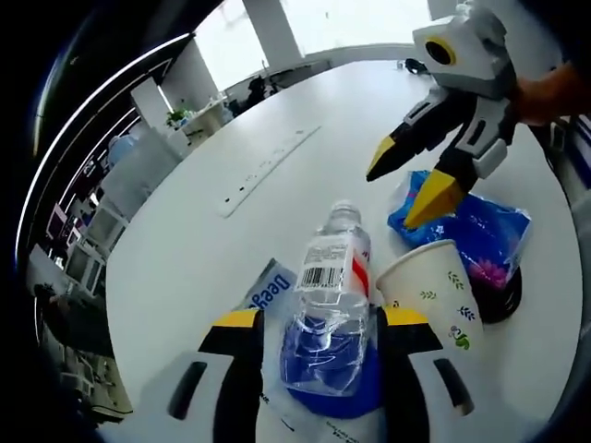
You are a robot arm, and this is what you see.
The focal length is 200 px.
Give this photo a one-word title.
Grippers

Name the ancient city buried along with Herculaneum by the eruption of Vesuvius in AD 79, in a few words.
Pompeii

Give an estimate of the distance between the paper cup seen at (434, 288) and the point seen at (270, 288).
6 in.

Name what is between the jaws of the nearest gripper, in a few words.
a clear plastic bottle

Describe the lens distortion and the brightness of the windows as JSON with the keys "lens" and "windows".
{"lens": "strong fisheye distortion", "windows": "overexposed"}

